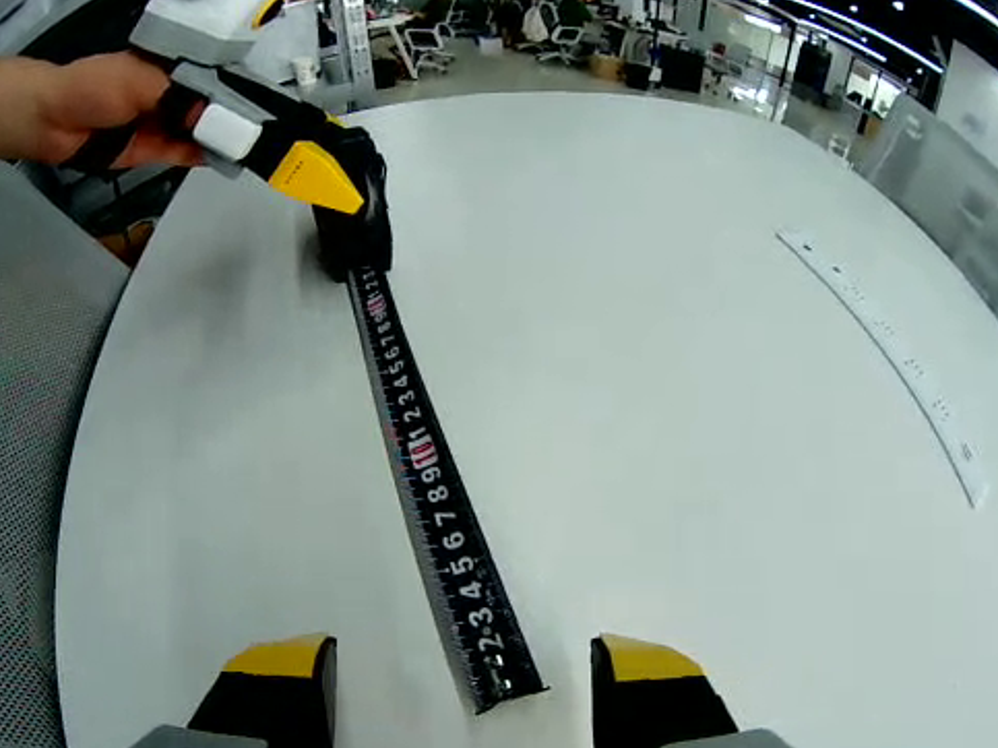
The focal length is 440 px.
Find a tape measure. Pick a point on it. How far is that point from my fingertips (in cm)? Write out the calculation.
Where the fingertips would meet: pixel (464, 635), depth ≈ 12.5 cm
Tape measure: pixel (468, 598), depth ≈ 14.2 cm
Ahead = object depth − fingertip depth = 14.2 − 12.5 = 1.7 cm
Right of the fingertips ≈ 0.1 cm
Down from the fingertips ≈ -0.6 cm
Straight-line distance = √(ahead² + right² + down²) = √(1.7² + 0.1² + (-0.6)²) = 1.8 cm
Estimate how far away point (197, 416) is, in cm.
21.1
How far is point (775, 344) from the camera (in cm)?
22.0
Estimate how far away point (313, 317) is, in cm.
24.3
